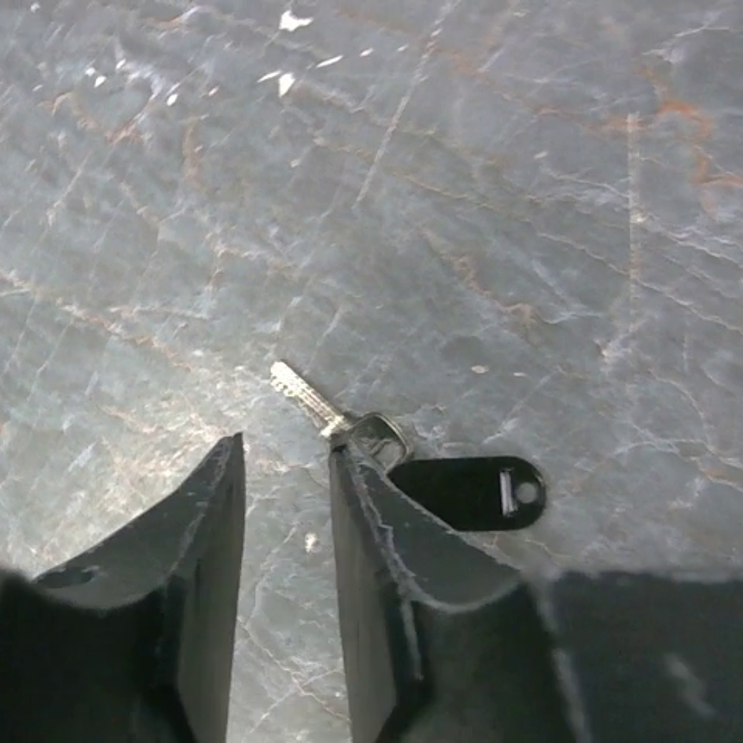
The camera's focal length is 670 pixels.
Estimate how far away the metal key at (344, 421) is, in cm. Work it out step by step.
Physical span ≈ 5.0 cm
Edges: (272, 383), (410, 456)
Span in the image = √((410 - 272)² + (456 - 383)²) = 156 px
Depth = focal length · physical span / span in the image = 670 · 5.0 / 156 = 21.5 cm
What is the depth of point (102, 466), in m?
0.223
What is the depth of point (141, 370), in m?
0.227
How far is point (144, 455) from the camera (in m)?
0.222
